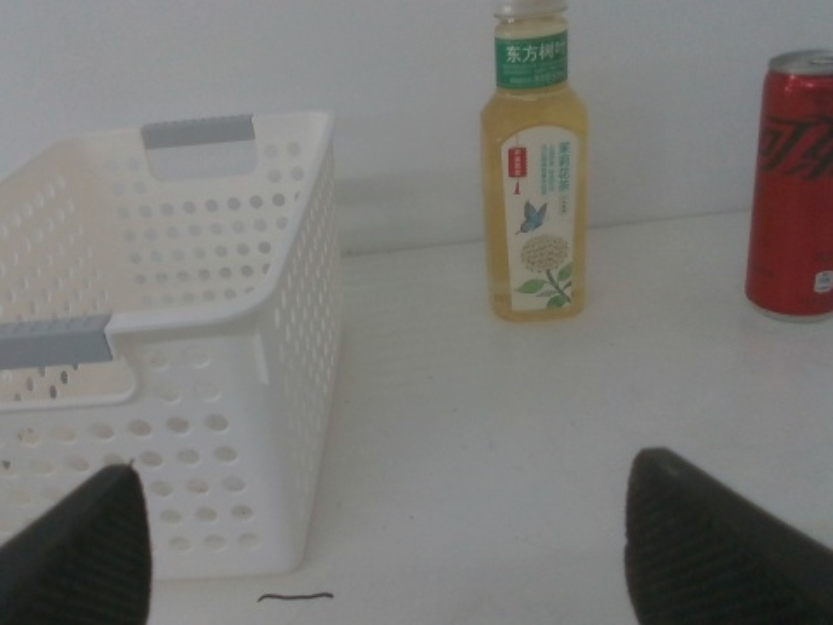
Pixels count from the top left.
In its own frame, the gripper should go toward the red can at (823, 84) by 22.6 cm to the right and 3.8 cm up.
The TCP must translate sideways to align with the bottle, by 9.0 cm to the right.
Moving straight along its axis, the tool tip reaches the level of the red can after 30.7 cm.
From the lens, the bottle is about 43.0 cm away.
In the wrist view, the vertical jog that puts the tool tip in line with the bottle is 2.0 cm up.
